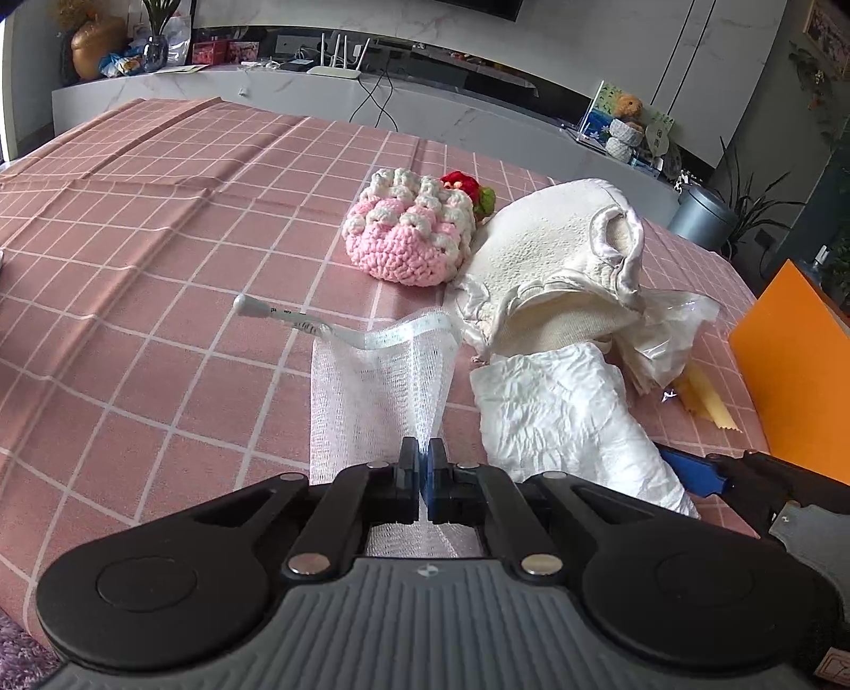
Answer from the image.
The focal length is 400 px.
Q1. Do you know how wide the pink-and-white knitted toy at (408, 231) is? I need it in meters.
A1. Best guess: 0.084 m.

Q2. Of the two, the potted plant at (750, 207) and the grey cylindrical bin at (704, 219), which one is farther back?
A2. The potted plant.

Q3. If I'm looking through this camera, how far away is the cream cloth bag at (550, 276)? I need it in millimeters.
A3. The depth is 195 mm.

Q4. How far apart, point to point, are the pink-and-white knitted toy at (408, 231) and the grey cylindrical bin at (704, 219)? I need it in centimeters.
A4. My estimate is 150.5 cm.

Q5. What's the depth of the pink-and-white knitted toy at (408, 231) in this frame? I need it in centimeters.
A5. Estimated at 22.6 cm.

